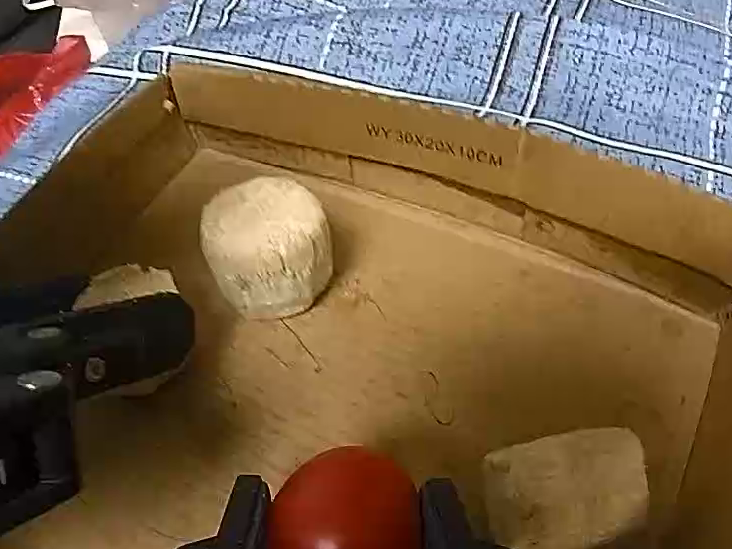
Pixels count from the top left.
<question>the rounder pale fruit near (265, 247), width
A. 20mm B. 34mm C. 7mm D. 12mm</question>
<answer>B</answer>
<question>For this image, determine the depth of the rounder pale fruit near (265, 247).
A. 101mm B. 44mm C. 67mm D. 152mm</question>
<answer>D</answer>
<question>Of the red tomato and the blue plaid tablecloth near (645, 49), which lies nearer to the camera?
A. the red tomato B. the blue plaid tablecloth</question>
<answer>A</answer>
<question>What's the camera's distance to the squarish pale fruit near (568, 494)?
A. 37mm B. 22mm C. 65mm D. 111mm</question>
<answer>D</answer>
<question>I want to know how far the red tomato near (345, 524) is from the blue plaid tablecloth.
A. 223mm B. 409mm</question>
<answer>A</answer>
